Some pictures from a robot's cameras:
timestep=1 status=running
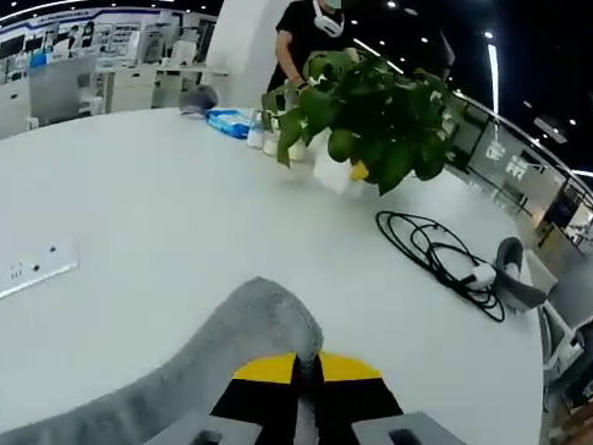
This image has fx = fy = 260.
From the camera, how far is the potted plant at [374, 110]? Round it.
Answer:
38 cm
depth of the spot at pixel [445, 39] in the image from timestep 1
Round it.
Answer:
305 cm
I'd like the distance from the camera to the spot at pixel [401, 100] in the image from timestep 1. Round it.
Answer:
35 cm
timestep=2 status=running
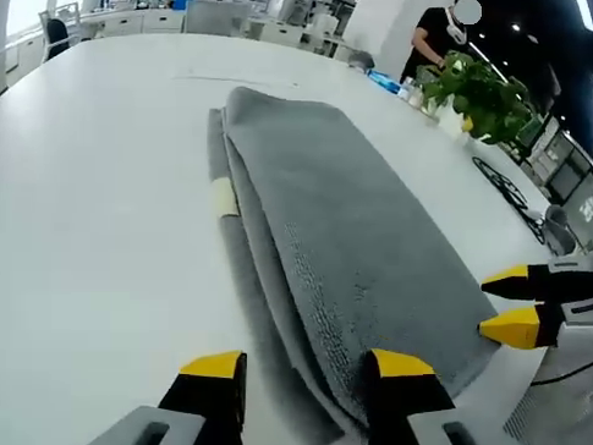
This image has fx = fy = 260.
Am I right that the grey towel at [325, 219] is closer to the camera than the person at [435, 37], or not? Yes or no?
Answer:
yes
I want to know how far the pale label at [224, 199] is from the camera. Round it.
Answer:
19 cm
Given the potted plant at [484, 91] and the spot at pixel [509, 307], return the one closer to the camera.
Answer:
the spot at pixel [509, 307]
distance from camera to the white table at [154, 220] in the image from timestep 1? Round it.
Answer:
29 cm
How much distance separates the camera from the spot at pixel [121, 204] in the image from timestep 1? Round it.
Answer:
29 cm
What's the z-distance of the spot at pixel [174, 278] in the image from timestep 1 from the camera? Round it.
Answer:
24 cm
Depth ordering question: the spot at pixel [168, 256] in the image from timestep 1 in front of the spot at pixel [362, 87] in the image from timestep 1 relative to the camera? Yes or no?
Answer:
yes
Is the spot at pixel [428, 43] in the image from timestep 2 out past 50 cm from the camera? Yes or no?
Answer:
yes
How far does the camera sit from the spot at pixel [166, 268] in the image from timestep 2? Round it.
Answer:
14 cm
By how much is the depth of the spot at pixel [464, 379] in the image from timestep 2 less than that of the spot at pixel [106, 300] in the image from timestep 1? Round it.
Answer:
7 cm
